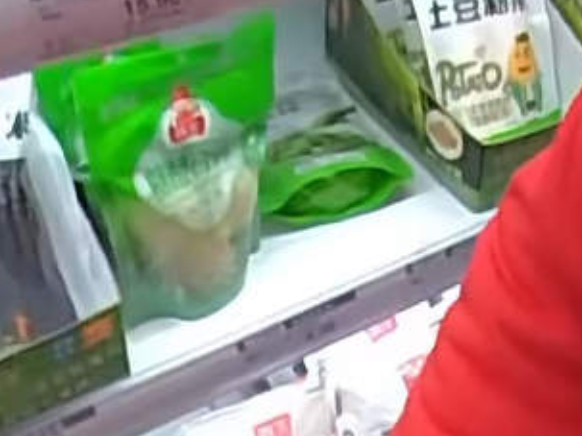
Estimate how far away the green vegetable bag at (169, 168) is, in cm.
77.0
